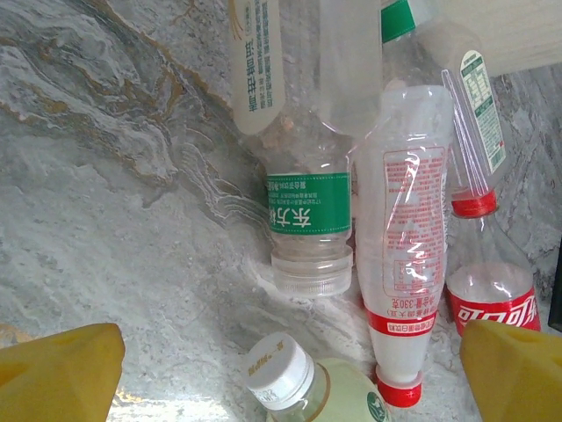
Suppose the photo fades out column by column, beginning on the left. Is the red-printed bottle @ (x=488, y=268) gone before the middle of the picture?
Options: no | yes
no
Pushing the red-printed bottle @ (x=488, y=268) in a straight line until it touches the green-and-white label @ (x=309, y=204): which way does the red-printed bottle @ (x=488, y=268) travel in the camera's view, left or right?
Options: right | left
left
